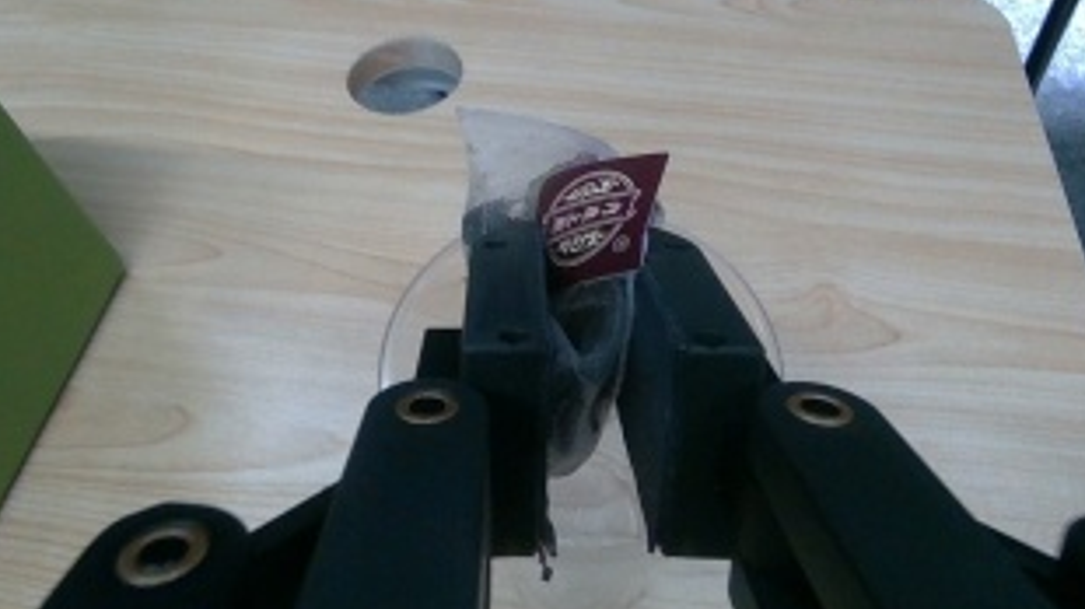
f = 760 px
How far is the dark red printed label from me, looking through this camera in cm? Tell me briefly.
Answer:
About 9.6 cm from the camera.
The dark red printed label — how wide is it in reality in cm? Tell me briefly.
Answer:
Looks like 1.4 cm.
